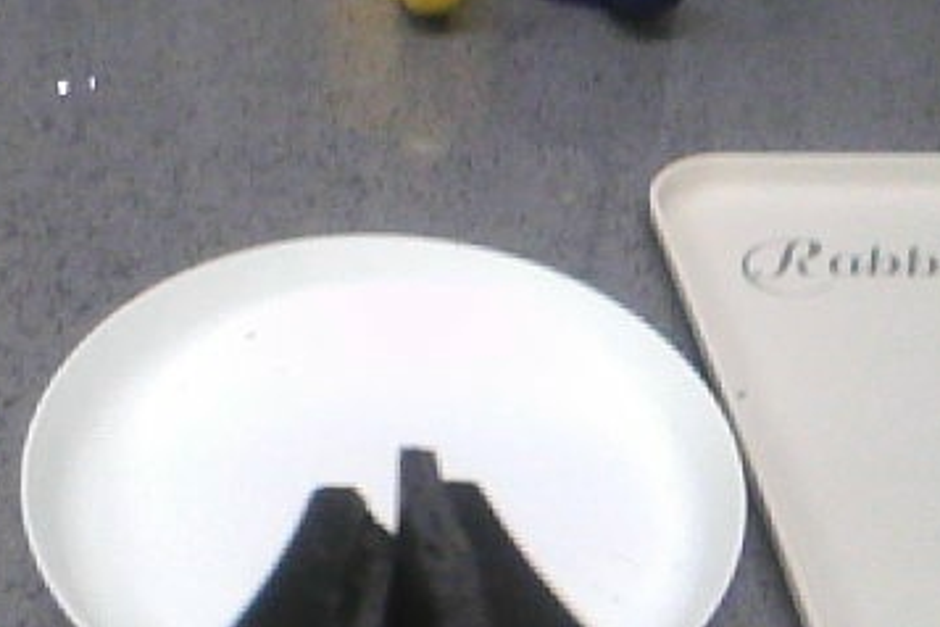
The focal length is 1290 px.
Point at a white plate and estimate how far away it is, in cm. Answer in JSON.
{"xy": [277, 372], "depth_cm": 38.5}
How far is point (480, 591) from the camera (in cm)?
9.6
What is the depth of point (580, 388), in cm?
38.0
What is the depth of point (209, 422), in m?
0.37
